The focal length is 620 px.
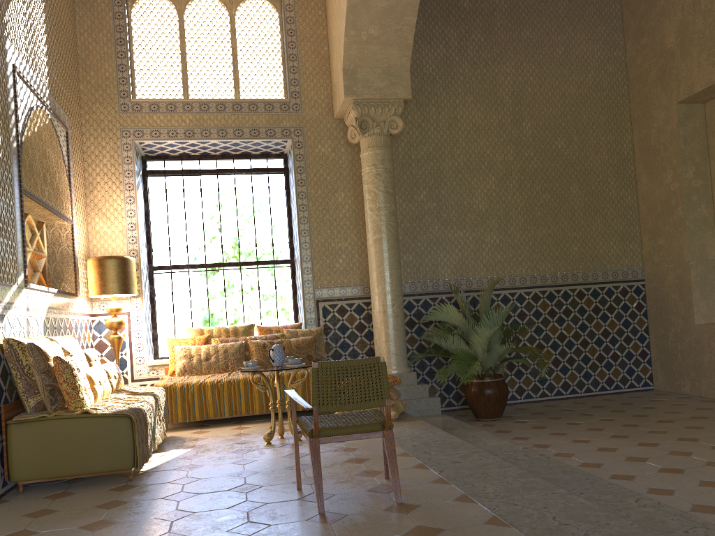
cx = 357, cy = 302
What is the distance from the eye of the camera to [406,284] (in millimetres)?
11863

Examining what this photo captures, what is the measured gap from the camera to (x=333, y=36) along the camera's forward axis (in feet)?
36.9

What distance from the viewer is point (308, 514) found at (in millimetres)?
4942

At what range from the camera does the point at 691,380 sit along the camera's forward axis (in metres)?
11.7

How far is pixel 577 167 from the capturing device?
1269 cm

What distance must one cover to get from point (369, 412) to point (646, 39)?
10735 mm

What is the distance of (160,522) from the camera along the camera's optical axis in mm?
4992

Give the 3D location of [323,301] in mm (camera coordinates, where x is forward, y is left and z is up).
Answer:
(11530, 632, 13)

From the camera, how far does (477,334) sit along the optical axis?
10162 mm

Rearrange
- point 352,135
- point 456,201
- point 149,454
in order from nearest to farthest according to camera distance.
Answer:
1. point 149,454
2. point 352,135
3. point 456,201

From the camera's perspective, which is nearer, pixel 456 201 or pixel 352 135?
pixel 352 135

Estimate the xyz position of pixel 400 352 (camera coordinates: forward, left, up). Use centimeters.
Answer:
(1085, -75, -88)

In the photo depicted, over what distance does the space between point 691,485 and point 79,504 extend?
5.93 m

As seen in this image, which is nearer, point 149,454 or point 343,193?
point 149,454

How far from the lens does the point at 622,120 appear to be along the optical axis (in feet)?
42.5

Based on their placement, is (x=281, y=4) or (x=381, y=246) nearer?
(x=381, y=246)

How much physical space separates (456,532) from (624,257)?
1013 cm

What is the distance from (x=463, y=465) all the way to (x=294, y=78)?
8.27 meters

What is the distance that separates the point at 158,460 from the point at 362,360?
367 cm

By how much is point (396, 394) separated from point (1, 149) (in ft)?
20.3

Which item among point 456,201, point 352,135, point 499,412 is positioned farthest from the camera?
point 456,201

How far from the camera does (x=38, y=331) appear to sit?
769 centimetres

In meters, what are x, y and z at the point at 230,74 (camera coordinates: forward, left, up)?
(11.63, 2.40, 4.29)
